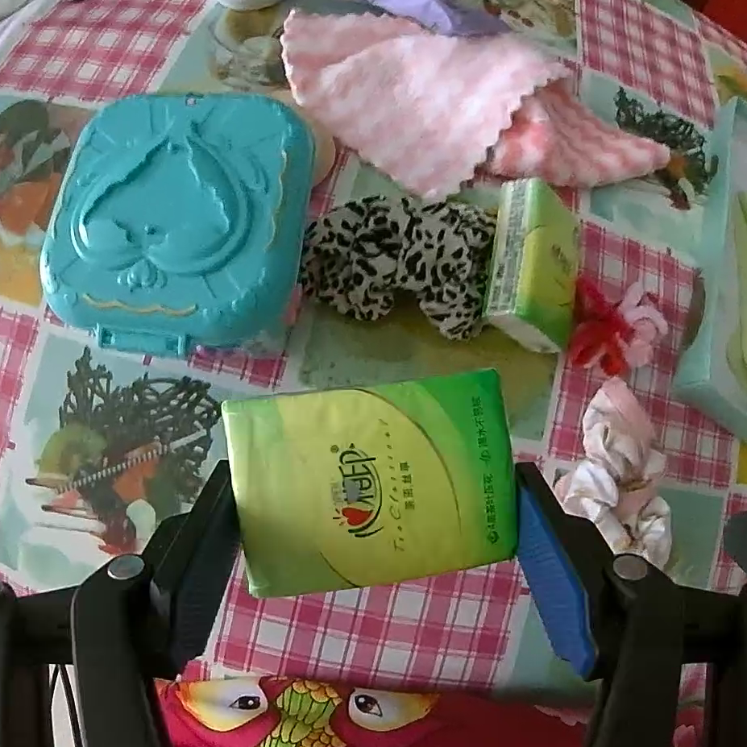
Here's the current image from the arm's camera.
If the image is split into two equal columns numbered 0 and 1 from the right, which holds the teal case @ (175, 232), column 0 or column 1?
column 1
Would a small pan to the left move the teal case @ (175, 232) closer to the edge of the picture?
no
